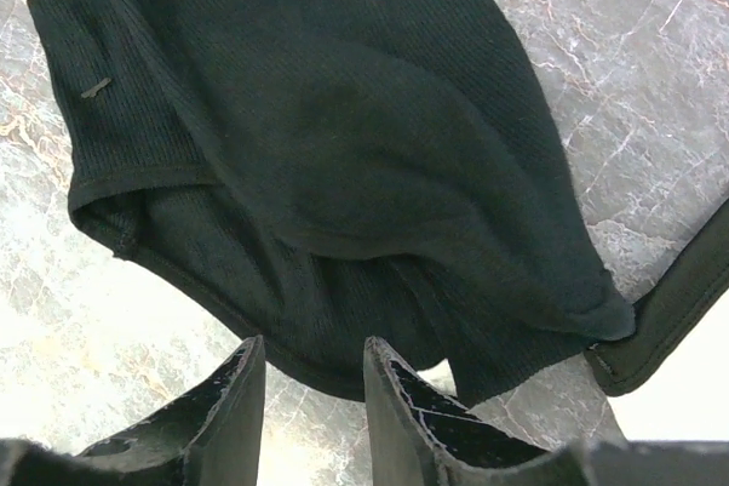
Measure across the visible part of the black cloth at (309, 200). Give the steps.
True size ≈ 17.1 cm
Edge pixels: (69, 200), (575, 200)
Apparent size = 575 - 69 = 506 px
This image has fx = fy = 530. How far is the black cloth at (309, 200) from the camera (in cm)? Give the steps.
Depth = focal length × true size / apparent size = 530 × 17.1 / 506 = 17.9 cm
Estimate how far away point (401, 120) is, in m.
0.17
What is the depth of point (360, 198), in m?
0.17
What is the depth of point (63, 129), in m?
0.20
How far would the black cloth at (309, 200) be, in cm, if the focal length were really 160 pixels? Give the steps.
Depth = focal length × true size / apparent size = 160 × 17.1 / 506 = 5.4 cm
